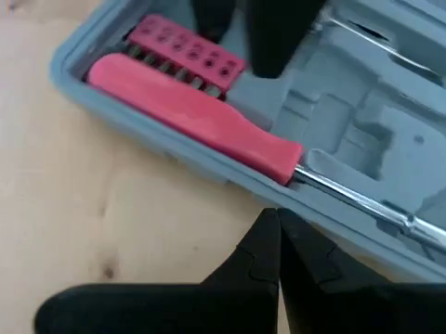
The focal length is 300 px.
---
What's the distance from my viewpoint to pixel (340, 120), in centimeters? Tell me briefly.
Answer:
14.1cm from the camera.
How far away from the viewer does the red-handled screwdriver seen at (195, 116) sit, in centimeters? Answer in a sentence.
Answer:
It's about 11.6cm away.
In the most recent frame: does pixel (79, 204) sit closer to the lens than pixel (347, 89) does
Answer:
yes
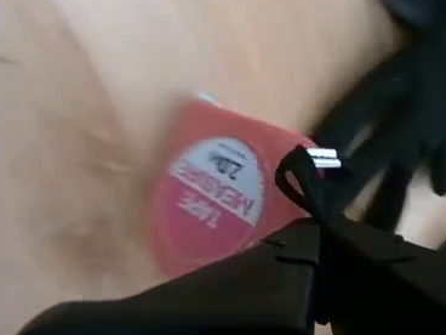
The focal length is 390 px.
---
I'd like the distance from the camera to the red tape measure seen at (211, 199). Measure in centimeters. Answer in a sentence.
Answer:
It's roughly 13.8cm from the lens.
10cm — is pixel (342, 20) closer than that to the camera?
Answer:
no
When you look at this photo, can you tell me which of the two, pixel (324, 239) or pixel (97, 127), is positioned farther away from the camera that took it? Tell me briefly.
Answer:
Probably pixel (97, 127).
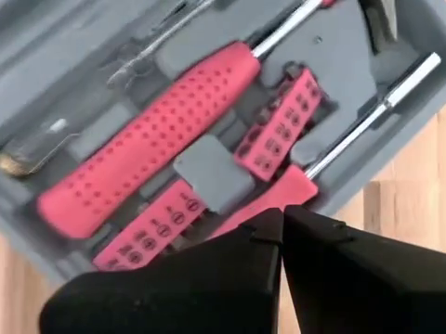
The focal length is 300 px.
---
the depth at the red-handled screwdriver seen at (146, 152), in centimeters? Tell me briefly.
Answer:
Roughly 12.8cm.
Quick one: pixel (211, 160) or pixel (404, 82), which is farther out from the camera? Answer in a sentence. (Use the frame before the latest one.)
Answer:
Pixel (404, 82) is the farther one.
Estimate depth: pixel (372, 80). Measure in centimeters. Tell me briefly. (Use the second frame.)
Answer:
17.0cm or so.
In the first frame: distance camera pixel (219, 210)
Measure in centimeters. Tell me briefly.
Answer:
12.6cm, roughly.
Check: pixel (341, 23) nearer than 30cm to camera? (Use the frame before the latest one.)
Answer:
yes
